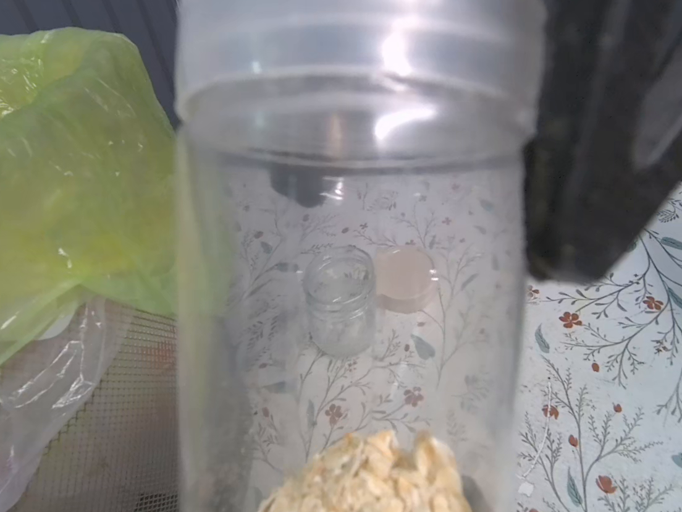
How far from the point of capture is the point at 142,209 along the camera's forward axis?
0.620ft

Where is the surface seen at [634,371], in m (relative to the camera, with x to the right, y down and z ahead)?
(0.245, 0.091, 0.348)

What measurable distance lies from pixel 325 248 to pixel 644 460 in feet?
1.16

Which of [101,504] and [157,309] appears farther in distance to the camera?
[101,504]

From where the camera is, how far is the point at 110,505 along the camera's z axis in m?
0.23

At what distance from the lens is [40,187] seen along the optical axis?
5.54 inches

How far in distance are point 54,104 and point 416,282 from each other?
0.515ft

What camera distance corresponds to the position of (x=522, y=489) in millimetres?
295

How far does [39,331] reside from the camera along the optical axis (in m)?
0.15

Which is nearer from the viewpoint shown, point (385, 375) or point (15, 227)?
point (385, 375)

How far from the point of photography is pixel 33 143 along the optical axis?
0.14 metres

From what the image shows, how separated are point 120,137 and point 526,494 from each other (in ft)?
1.07

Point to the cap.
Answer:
(359,23)

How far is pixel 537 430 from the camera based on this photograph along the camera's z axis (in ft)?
1.06

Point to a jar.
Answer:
(354,215)

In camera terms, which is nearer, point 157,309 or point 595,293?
point 157,309

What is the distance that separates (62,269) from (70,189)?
0.03 metres

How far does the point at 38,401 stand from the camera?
0.16m

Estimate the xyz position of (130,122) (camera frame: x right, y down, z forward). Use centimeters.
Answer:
(-9.1, -5.4, 17.9)
